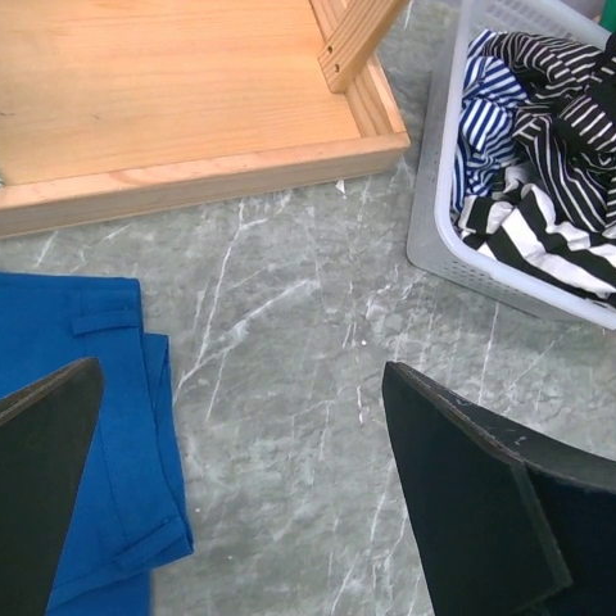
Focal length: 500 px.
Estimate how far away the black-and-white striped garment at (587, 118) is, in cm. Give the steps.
Real size: about 17.4 cm
Edge pixels: (578, 44), (602, 231)
Size in pixels = sqrt((602 - 578)^2 + (231 - 44)^2) = 189 px
Distance from the camera = focal length * real size / size in pixels = 500 * 17.4 / 189 = 46.0 cm
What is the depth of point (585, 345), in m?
0.57
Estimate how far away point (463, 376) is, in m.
0.50
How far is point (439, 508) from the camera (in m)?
0.10
